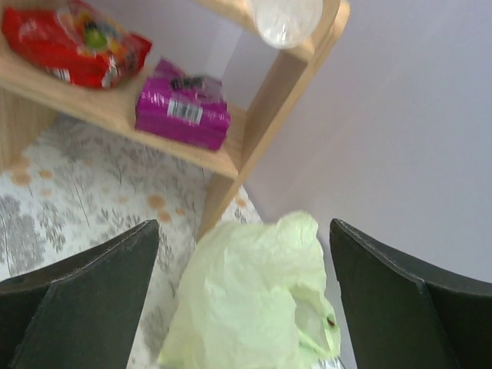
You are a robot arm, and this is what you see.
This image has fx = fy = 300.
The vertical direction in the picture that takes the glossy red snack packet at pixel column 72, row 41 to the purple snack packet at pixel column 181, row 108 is down.
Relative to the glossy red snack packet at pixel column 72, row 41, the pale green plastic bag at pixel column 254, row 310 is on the right in the image.
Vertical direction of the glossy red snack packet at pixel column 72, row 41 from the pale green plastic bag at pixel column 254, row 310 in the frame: up
